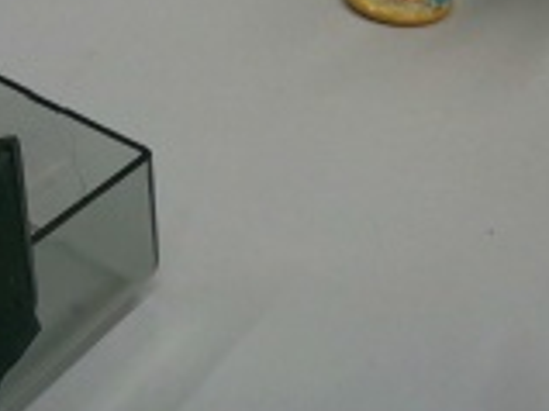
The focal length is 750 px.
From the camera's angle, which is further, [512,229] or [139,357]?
[512,229]

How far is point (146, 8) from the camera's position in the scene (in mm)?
286

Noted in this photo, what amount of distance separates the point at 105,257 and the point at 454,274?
0.09 metres

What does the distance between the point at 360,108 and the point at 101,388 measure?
0.12 metres

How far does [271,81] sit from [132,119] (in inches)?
1.90

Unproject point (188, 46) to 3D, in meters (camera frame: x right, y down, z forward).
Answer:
(-0.031, -0.057, 0.268)

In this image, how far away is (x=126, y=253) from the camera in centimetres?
16.6

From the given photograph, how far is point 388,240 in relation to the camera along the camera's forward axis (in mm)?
200

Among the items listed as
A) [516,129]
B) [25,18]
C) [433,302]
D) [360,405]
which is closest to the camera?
[360,405]

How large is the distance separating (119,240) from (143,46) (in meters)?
0.12

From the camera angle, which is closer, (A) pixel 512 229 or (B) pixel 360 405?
(B) pixel 360 405

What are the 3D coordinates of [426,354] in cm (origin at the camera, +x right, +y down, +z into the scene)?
(3.5, 3.4, 17.5)

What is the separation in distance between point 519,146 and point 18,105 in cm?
14.7

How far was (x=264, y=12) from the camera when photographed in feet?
0.94

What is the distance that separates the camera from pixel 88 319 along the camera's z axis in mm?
169

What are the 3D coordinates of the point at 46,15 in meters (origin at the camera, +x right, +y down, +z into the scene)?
(-0.085, -0.071, 0.281)

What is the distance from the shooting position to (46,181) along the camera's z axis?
0.589 feet

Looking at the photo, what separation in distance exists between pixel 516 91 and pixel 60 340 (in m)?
0.17

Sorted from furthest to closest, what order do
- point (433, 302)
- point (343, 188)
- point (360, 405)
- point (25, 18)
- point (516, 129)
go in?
1. point (25, 18)
2. point (516, 129)
3. point (343, 188)
4. point (433, 302)
5. point (360, 405)

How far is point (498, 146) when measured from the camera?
0.23 meters

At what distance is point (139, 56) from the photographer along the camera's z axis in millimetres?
262

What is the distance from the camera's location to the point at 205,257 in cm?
19.5
